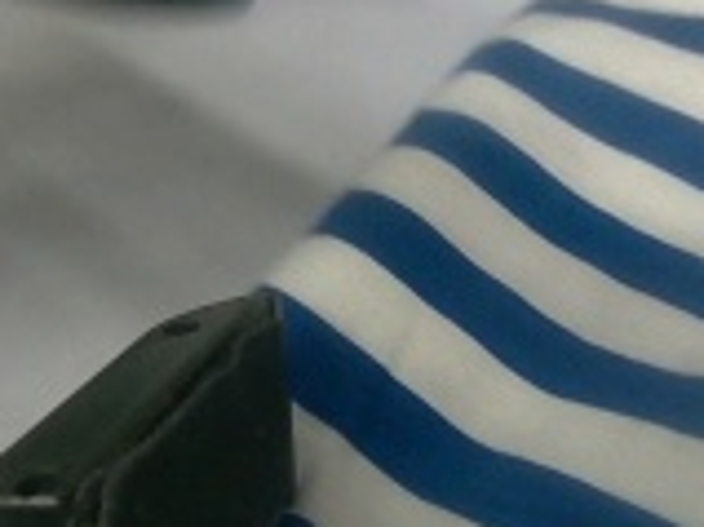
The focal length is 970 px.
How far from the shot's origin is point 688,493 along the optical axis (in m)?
0.080

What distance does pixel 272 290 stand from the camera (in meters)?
0.103

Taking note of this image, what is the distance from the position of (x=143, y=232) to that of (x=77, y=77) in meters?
0.045

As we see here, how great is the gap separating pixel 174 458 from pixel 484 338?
0.116 feet

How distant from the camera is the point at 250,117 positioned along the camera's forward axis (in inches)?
7.60

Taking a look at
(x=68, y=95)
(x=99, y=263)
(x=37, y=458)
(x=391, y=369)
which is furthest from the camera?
(x=68, y=95)

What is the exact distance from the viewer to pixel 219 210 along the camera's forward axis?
0.597ft

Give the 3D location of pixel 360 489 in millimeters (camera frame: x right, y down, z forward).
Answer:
(1, 21, 91)

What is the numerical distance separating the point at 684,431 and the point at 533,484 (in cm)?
1.5

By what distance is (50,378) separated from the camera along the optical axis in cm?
17.0

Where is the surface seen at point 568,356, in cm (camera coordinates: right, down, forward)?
(2.2, 0.9, 9.6)

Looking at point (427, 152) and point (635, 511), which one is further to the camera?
point (427, 152)

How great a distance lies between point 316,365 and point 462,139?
0.038 m

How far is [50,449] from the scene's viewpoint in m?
0.072

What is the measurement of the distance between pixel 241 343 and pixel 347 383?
0.048ft

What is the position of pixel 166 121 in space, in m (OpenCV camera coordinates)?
(-0.034, -0.027, 0.197)

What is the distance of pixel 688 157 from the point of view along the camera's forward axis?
0.370ft

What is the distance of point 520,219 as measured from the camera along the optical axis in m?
0.109

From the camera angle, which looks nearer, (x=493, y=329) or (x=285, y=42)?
(x=493, y=329)

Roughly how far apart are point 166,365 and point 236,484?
0.012 m

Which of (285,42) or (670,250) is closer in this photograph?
(670,250)

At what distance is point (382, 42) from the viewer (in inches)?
7.69

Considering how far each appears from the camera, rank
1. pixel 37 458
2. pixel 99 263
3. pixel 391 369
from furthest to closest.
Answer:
pixel 99 263
pixel 391 369
pixel 37 458
